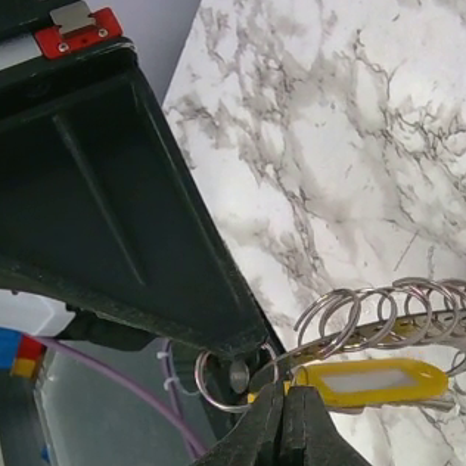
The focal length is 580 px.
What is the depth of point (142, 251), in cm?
15.8
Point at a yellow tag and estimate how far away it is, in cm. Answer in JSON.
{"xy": [353, 384], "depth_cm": 19.5}
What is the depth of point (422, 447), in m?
0.363
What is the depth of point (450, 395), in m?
0.347
